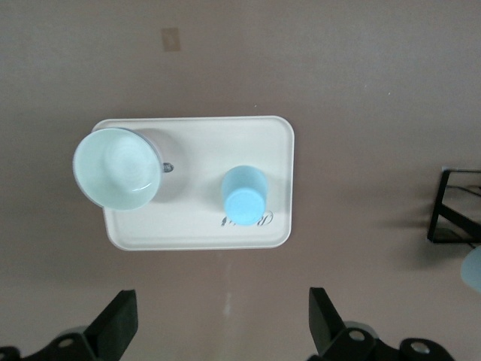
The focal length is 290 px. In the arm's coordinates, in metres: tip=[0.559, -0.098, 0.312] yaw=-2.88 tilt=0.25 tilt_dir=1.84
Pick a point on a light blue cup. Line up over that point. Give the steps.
Light blue cup: pixel (244, 183)
Going straight down, the gripper lands at: (235, 157)
Error right in the image ≈ 0.014 m
Error up in the image ≈ -0.021 m
Image right, in the arm's axes = (cos(yaw), sin(yaw)) = (cos(-2.88), sin(-2.88)) = (-0.966, -0.259)
Image up, in the arm's axes = (-sin(yaw), cos(yaw)) = (0.259, -0.966)
Move = error right · image right + error up · image up = 0.014 · (-0.966, -0.259) + (-0.021) · (0.259, -0.966) = (-0.019, 0.017) m
New position = tip + move = (0.559, -0.098) + (-0.019, 0.017) = (0.540, -0.081) m
Distance to move = √((-0.019)² + 0.017²) = 0.025 m
Lined up already (within 0.02 m)? 0.025 ≥ 0.02, so no
